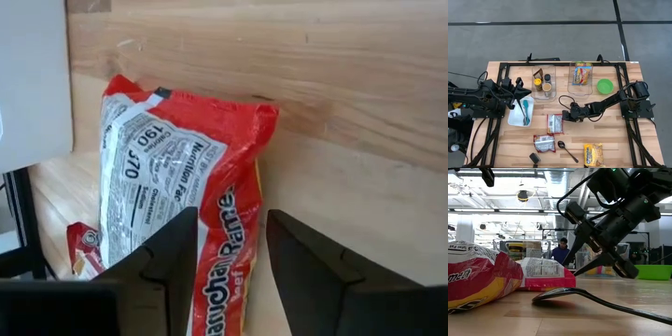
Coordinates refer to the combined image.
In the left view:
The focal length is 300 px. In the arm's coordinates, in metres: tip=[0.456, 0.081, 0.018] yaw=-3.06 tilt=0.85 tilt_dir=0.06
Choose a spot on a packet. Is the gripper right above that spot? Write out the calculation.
Packet: at (168, 159)
Going straight down, the gripper lands at: (241, 217)
Error right in the picture ≈ -0.029 m
Error up in the picture ≈ 0.018 m
Picture right, in the arm's axes = (cos(yaw), sin(yaw)) = (cos(-3.06), sin(-3.06)) = (-0.997, -0.082)
Picture up, in the arm's axes = (-sin(yaw), cos(yaw)) = (0.082, -0.997)
Move = error right · picture right + error up · picture up = -0.029 · (-0.997, -0.082) + 0.018 · (0.082, -0.997) = (0.030, -0.016) m
New position = tip + move = (0.456, 0.081) + (0.030, -0.016) = (0.486, 0.065) m
Distance to move = √(0.030² + (-0.016)²) = 0.034 m
Lined up (within 0.02 m)? 0.034 ≥ 0.02, so no
